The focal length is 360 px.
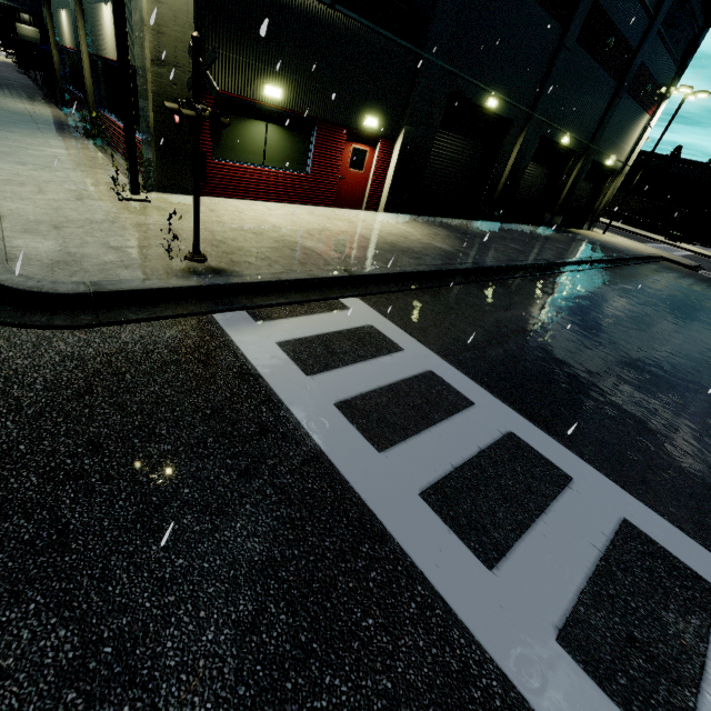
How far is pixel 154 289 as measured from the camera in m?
4.93

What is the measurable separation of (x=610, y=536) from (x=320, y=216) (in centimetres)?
1025

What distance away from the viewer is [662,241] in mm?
41312

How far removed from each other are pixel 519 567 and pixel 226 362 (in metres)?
3.71

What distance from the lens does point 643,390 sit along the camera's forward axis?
21.6ft

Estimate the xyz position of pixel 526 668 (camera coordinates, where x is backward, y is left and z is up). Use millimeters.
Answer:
(-2422, -1162, -2130)

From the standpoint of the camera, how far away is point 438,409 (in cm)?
461

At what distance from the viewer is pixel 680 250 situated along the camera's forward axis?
3859cm

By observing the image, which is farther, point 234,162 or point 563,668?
point 234,162

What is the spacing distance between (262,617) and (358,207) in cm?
1336

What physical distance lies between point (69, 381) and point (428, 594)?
3.85 meters

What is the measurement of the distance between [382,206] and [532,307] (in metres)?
7.37

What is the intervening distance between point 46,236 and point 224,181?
18.0 ft

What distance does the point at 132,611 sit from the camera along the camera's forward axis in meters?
2.18

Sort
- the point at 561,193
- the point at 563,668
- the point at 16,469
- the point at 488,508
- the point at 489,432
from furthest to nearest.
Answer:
the point at 561,193 → the point at 489,432 → the point at 488,508 → the point at 16,469 → the point at 563,668

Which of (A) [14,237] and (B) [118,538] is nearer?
(B) [118,538]

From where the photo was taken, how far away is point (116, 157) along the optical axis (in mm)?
11547

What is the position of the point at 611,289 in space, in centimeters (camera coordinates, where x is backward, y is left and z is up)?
(-1336, -962, 248)

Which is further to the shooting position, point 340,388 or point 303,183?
point 303,183

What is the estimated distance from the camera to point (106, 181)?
8641 millimetres

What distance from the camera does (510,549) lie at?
3.16m

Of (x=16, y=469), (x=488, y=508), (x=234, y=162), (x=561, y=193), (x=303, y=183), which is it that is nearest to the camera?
(x=16, y=469)

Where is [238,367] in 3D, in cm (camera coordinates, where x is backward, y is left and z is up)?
(-437, 144, -14)
